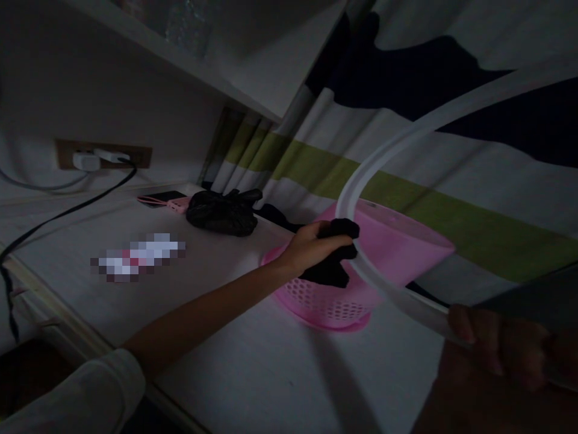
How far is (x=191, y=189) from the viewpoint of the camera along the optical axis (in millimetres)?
694

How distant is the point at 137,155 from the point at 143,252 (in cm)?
34.5

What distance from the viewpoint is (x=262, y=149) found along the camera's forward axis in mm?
622

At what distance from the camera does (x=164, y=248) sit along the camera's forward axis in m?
0.353

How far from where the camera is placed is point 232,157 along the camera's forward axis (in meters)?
0.646

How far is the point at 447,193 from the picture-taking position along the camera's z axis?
24.80 inches

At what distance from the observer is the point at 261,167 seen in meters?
0.684

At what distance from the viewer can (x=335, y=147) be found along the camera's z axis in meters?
0.625

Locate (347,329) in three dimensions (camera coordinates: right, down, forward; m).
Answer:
(0.112, 0.299, 0.411)

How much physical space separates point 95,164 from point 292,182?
623mm

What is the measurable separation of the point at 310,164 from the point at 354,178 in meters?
0.460

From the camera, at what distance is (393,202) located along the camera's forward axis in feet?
2.184

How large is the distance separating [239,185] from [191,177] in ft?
0.617

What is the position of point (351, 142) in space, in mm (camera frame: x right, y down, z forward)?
(177, -288, 591)

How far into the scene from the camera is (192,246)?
1.355 ft

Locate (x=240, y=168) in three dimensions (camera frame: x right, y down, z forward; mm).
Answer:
(-179, -235, 663)

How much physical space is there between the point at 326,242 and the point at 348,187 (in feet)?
0.377

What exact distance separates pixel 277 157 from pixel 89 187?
0.599 m
